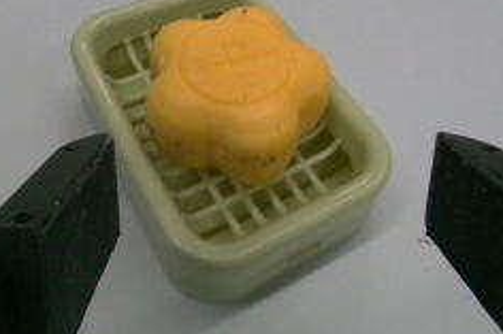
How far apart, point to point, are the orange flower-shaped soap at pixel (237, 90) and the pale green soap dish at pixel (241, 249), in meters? Looks like 0.049 meters.
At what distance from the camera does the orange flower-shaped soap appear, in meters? Maybe 0.145 meters.
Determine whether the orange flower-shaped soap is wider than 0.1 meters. nope
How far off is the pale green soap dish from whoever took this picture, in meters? That's 0.138 meters.
